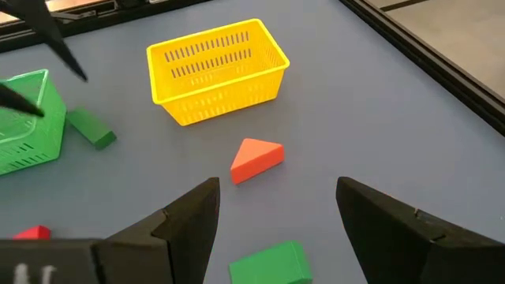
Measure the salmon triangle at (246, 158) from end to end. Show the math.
Real span ≈ 5.1 cm
Opposite edges: (230, 167), (277, 143)
Apparent span = √((277 - 230)² + (167 - 143)²) = 53 px
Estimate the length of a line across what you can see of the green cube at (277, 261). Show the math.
Real span ≈ 6.3 cm
Opposite edges: (232, 261), (308, 261)
Apparent span = 308 - 232 = 76 px
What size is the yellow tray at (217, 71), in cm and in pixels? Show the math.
Real span ≈ 14.8 cm
Opposite edges: (151, 90), (284, 53)
Apparent span = √((284 - 151)² + (90 - 53)²) = 138 px
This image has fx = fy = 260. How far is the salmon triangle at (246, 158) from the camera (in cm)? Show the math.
Depth = focal length · real span / apparent span = 260 · 5.1 / 53 = 25.0 cm
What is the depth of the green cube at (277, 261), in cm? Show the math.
Depth = focal length · real span / apparent span = 260 · 6.3 / 76 = 21.6 cm
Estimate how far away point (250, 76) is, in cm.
27.4
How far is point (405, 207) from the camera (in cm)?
7.5
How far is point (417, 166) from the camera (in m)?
0.256
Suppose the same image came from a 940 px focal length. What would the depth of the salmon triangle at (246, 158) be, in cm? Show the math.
Depth = focal length · real span / apparent span = 940 · 5.1 / 53 = 90.5 cm
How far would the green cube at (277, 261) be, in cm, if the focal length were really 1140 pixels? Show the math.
Depth = focal length · real span / apparent span = 1140 · 6.3 / 76 = 94.5 cm
